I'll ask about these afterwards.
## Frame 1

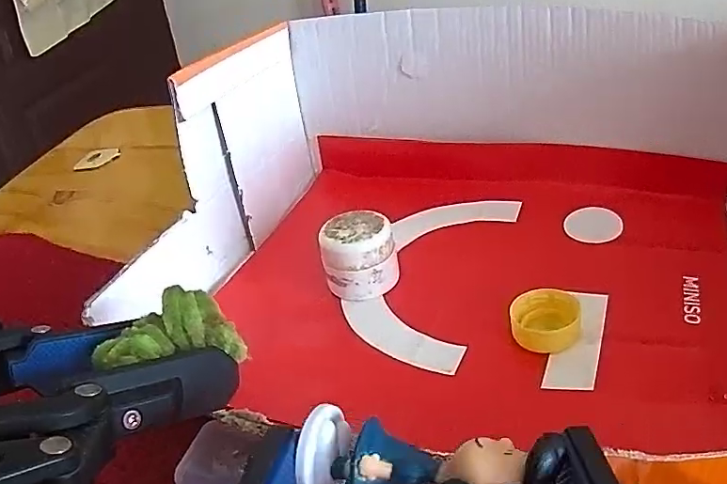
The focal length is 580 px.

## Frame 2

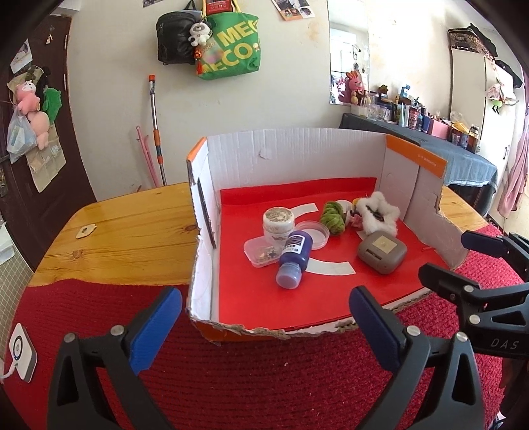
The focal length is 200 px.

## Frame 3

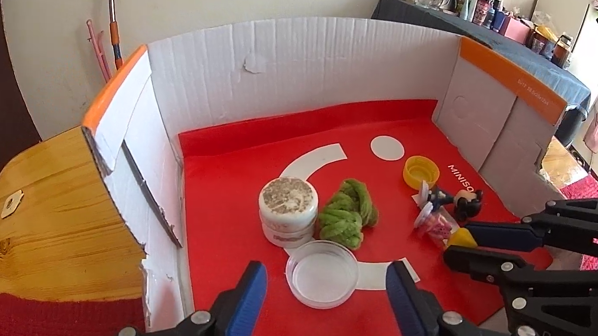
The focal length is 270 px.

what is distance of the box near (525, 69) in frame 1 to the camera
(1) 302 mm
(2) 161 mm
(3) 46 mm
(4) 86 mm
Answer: 1
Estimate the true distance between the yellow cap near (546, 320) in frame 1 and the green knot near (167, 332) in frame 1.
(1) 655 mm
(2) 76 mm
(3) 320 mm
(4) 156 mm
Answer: 4
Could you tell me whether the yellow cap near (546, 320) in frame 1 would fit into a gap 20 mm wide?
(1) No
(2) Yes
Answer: 1
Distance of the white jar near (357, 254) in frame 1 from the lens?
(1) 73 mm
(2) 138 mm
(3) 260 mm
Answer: 3
